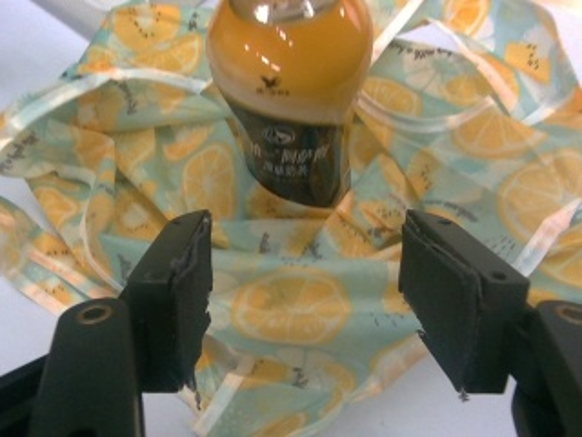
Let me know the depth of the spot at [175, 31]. In camera coordinates, the spot at [175, 31] has a depth of 26.7 cm.
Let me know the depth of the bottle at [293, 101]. In camera coordinates, the bottle at [293, 101] has a depth of 12.9 cm.
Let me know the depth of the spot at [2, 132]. In camera coordinates, the spot at [2, 132] has a depth of 19.2 cm.
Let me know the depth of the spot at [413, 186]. In camera coordinates, the spot at [413, 186] has a depth of 21.3 cm.
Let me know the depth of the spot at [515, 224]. In camera coordinates, the spot at [515, 224] has a depth of 16.6 cm.
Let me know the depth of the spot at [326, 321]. In camera coordinates, the spot at [326, 321] has a depth of 15.7 cm.
